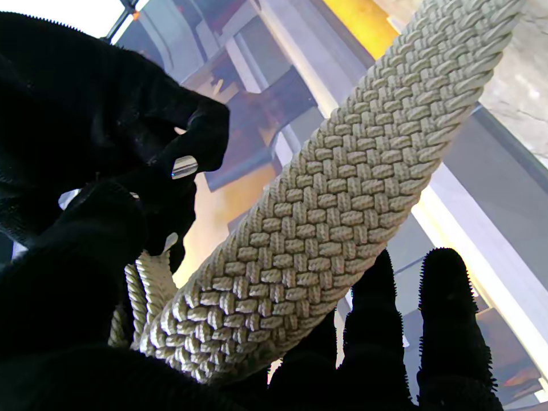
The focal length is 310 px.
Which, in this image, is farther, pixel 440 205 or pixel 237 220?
pixel 237 220

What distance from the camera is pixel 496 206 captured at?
1.159 feet

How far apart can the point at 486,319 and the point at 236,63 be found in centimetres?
64.8

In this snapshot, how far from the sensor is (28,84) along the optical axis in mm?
148

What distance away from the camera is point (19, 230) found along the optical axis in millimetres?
175

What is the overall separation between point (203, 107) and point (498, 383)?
14.88 inches

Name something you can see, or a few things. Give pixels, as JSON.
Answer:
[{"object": "braided strap", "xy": [338, 194]}]

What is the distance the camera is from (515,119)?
0.33m

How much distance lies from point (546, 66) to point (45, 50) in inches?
12.85

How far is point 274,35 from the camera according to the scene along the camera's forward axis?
654 mm

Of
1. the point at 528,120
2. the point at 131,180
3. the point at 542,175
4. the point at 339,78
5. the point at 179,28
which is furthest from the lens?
the point at 179,28

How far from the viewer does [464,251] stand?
13.82 inches

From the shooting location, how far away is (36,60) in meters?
0.15

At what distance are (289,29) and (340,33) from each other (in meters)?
0.12

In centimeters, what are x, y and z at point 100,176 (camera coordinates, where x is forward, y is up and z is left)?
(18.7, 1.6, 9.8)

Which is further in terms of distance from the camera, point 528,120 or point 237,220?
point 237,220

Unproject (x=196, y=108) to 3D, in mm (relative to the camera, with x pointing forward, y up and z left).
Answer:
(163, 48, 39)

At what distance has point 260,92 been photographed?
2.027 ft
